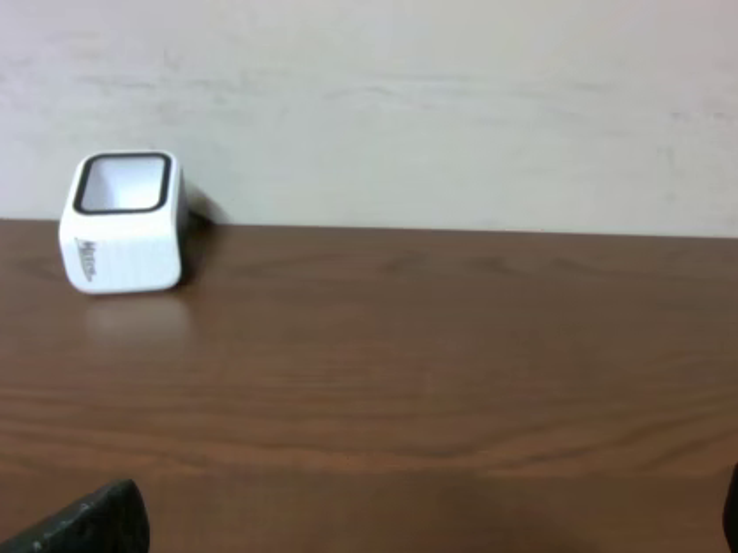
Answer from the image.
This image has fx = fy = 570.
**Question:** 29 centimetres forward along the gripper axis — would that still leave it short of the white barcode scanner? (yes/no)
**Answer:** Yes

**Question:** Which side would I find the white barcode scanner on relative to my fingers, left or right?
**Answer:** Left

